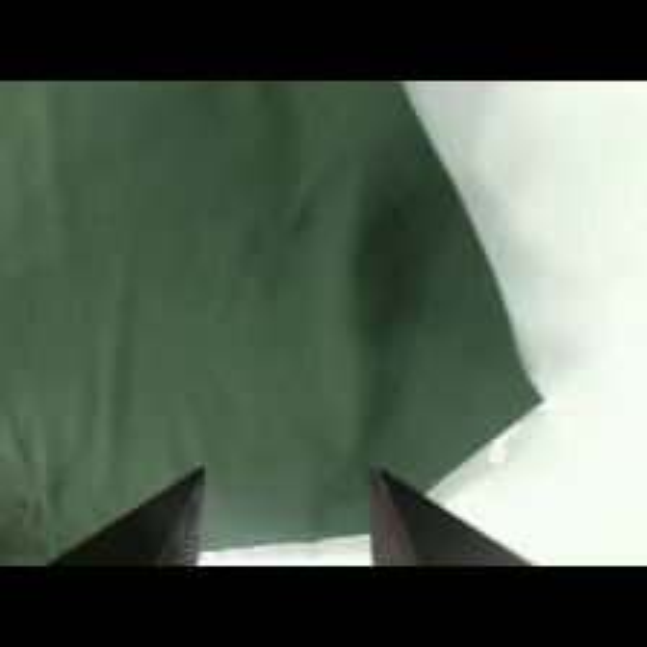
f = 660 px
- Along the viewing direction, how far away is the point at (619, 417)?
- That's 20.4 cm.
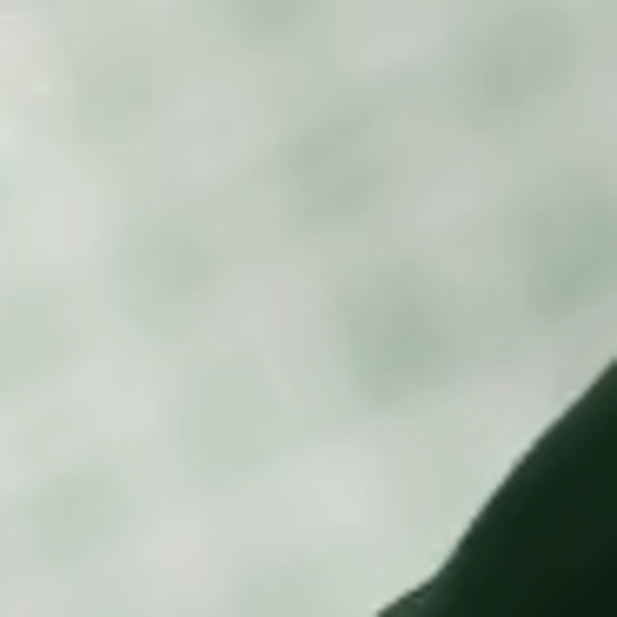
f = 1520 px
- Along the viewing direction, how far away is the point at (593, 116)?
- That's 56.5 cm.
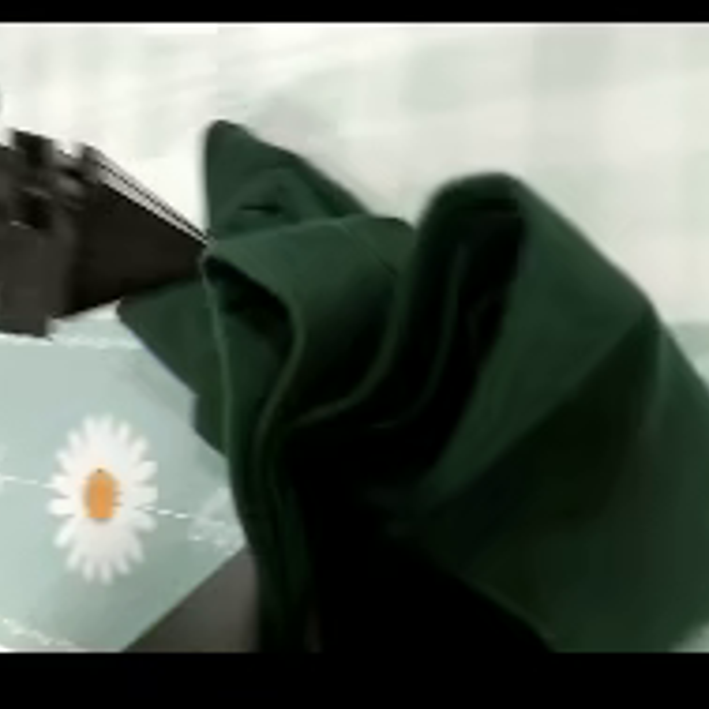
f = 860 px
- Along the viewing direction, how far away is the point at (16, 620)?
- That's 65.2 cm.
